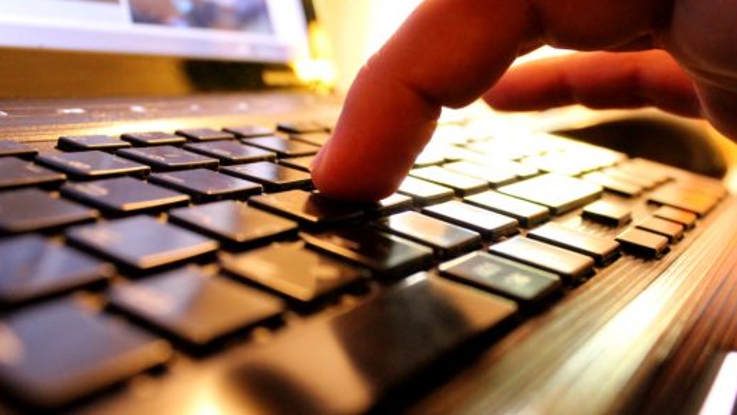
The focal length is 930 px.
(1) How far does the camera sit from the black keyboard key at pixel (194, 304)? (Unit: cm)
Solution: 9.7
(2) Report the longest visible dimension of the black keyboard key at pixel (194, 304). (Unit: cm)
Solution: 1.8
